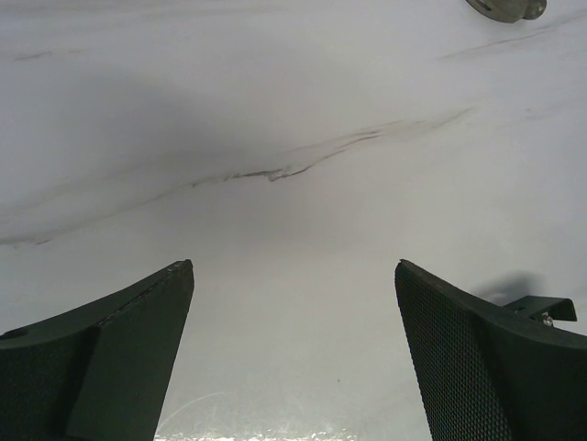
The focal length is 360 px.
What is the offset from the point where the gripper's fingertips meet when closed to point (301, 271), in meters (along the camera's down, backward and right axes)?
(0.014, -0.084, 0.011)

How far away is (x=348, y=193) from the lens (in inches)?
9.92

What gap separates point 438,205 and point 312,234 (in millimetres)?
111

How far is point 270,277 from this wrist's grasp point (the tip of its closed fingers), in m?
0.079

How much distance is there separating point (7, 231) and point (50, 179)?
0.108ft

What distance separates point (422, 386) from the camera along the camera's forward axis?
4.67 inches

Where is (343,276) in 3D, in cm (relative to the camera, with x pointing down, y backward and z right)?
(3.7, -24.4, 3.4)

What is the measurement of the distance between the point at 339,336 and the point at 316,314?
2.3cm

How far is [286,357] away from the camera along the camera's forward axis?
8.84 inches

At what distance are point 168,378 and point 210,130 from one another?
0.148 meters

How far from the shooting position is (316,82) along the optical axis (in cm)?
25.3

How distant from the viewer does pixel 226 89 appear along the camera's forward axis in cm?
22.9

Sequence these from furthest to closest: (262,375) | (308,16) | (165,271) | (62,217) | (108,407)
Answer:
(308,16)
(262,375)
(62,217)
(165,271)
(108,407)

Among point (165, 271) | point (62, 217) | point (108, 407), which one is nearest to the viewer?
point (108, 407)

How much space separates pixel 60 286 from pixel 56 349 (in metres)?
0.140

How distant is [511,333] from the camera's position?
0.242 ft

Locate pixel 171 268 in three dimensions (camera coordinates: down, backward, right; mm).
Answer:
(17, -133, -45)

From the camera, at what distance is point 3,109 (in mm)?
186

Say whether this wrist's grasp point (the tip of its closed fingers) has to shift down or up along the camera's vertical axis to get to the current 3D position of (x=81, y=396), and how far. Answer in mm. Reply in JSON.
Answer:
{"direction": "down", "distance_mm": 20}

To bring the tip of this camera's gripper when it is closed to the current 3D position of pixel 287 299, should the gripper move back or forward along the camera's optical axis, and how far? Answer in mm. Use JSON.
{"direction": "forward", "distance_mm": 79}

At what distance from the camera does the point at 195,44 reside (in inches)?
8.85

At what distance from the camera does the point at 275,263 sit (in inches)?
9.00

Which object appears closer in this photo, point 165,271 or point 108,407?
point 108,407

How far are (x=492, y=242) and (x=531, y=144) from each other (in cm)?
10.6

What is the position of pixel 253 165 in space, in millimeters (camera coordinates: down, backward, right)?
(-36, -230, -26)

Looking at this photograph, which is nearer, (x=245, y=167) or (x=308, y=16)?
(x=245, y=167)

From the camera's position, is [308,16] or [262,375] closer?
[262,375]
